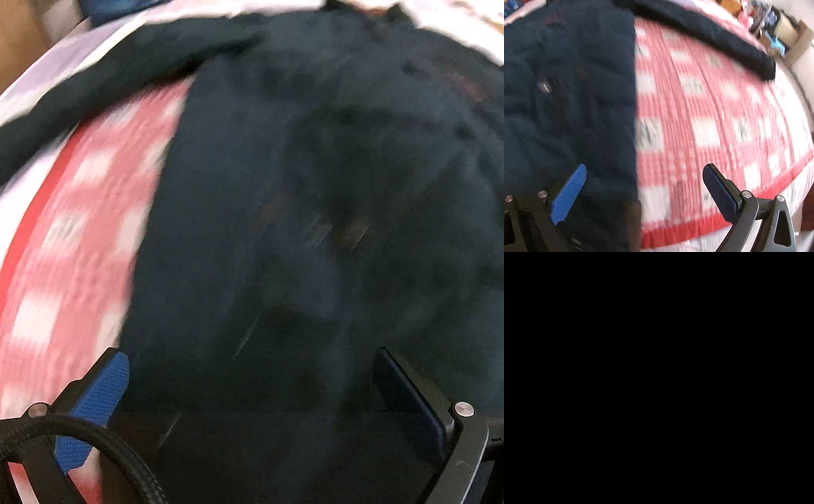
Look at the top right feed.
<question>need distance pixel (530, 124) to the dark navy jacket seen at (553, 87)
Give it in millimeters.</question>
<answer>58 millimeters</answer>
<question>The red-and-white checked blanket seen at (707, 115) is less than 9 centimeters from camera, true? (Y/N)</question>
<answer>N</answer>
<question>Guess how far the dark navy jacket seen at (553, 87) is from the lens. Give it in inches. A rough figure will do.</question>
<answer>5 inches</answer>
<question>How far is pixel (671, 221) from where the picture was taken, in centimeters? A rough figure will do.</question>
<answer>13 centimeters</answer>
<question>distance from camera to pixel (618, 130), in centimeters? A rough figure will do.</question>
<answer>15 centimeters</answer>
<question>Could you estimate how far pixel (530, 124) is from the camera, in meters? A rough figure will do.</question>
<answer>0.11 meters</answer>
